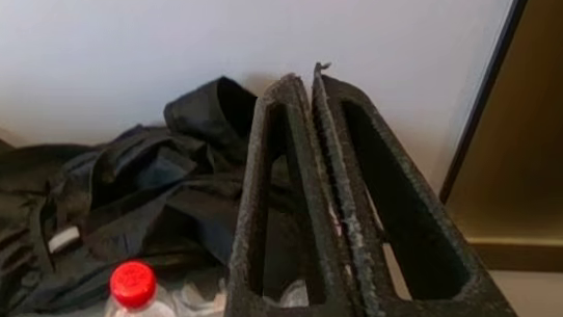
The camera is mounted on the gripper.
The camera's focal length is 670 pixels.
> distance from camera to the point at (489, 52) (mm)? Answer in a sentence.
That's 756 mm.
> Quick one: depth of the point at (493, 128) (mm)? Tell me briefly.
863 mm.
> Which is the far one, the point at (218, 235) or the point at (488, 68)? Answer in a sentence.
That's the point at (488, 68).
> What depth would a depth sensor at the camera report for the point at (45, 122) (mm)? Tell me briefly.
About 815 mm.
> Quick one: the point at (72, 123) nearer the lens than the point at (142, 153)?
No.
